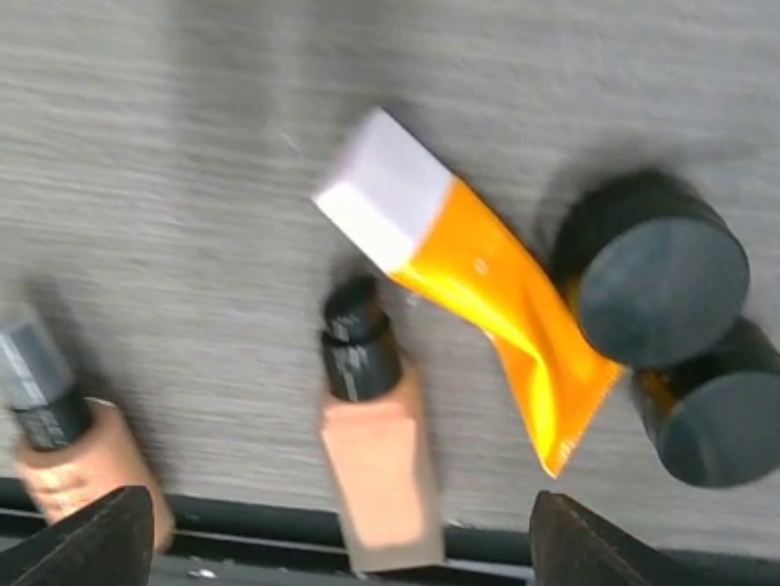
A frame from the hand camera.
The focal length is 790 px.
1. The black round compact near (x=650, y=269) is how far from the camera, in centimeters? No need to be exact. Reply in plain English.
The black round compact near (x=650, y=269) appears at a camera distance of 20 centimeters.
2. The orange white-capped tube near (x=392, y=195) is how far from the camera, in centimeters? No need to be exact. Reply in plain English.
The orange white-capped tube near (x=392, y=195) appears at a camera distance of 20 centimeters.
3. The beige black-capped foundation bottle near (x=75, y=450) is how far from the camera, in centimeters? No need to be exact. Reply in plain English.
The beige black-capped foundation bottle near (x=75, y=450) appears at a camera distance of 25 centimeters.
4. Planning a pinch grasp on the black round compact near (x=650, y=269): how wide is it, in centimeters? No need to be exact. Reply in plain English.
For the black round compact near (x=650, y=269), the width is 4 centimeters.
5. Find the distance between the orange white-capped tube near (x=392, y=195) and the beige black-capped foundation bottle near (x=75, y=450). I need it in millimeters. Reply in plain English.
Measured in 3D, the distance from the orange white-capped tube near (x=392, y=195) to the beige black-capped foundation bottle near (x=75, y=450) is 126 millimeters.
